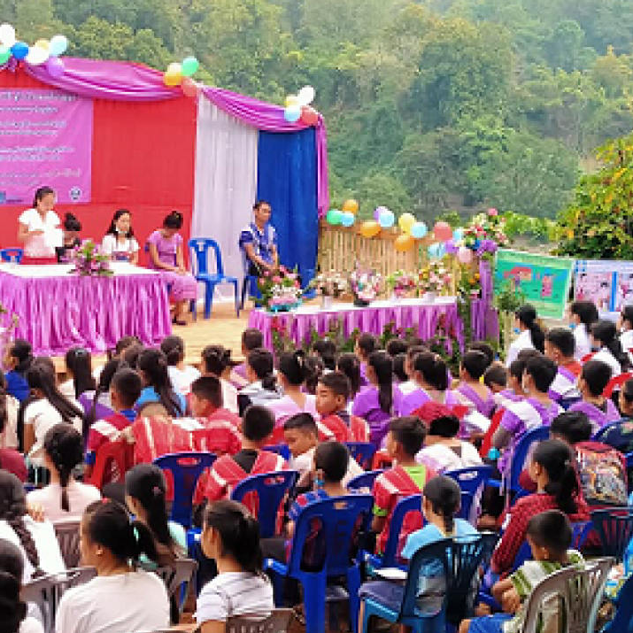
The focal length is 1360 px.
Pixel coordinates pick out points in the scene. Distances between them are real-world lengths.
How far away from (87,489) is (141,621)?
137cm

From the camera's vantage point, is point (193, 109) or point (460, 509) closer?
point (460, 509)

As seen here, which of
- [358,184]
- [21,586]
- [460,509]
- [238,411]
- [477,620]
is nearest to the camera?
[21,586]

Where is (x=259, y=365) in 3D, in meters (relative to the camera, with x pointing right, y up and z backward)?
(-0.33, -0.28, -7.89)

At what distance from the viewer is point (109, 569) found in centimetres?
420

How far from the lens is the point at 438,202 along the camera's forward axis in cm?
3232

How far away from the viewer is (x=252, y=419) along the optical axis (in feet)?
20.2

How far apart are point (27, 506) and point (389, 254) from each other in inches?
406

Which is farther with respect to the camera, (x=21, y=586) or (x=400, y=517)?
(x=400, y=517)

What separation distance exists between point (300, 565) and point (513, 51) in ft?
110

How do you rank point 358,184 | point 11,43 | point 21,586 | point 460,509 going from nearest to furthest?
1. point 21,586
2. point 460,509
3. point 11,43
4. point 358,184

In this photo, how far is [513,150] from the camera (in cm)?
3258

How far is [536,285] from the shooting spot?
1214 cm

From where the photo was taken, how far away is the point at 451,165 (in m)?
32.4

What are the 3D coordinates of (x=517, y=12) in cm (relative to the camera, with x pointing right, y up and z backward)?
(626, 945, -4283)

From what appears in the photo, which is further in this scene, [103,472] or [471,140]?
[471,140]

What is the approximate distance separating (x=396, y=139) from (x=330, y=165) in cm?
174

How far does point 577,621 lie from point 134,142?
35.2 feet

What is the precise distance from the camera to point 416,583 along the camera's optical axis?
17.1 feet

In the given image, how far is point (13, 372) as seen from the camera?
7.91 m

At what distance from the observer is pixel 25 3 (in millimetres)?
29539

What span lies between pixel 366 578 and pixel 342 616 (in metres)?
0.56

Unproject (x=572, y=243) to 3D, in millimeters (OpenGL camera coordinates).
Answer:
(2714, 779, -14507)
